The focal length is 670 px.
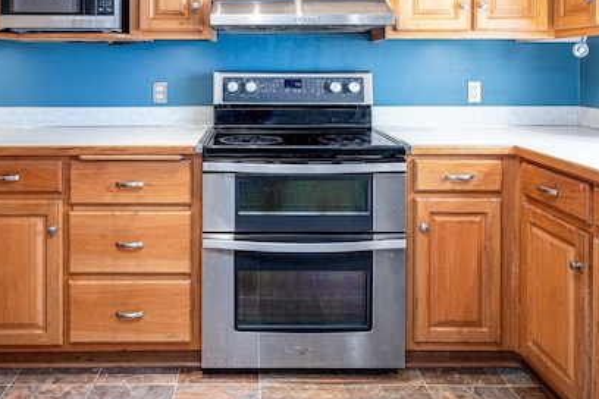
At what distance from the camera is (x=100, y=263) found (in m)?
2.48

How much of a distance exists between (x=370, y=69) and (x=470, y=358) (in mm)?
1344

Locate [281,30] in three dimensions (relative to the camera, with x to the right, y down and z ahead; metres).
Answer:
(-0.08, -0.77, 3.01)

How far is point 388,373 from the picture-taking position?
2624 mm

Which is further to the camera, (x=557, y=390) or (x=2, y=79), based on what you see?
(x=2, y=79)

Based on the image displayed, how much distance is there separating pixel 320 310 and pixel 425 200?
1.86 feet

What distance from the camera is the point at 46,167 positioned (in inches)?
94.9

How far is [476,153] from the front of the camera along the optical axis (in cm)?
256

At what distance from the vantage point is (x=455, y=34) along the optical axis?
288 centimetres

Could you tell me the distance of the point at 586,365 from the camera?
2.11 meters

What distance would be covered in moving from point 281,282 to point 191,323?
37 cm

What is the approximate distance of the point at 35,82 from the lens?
3.04m

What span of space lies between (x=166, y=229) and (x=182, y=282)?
0.68ft

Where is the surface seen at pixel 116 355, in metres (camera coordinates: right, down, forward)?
(-0.71, 0.60, 2.59)

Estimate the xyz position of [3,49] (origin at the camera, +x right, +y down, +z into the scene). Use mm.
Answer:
(-1370, -696, 2999)

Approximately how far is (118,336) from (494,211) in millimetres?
1488

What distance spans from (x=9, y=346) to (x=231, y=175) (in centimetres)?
106

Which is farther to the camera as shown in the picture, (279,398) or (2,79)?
(2,79)

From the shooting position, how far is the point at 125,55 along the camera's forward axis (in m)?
3.06

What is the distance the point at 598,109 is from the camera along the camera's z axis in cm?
308

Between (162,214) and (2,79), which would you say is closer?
(162,214)
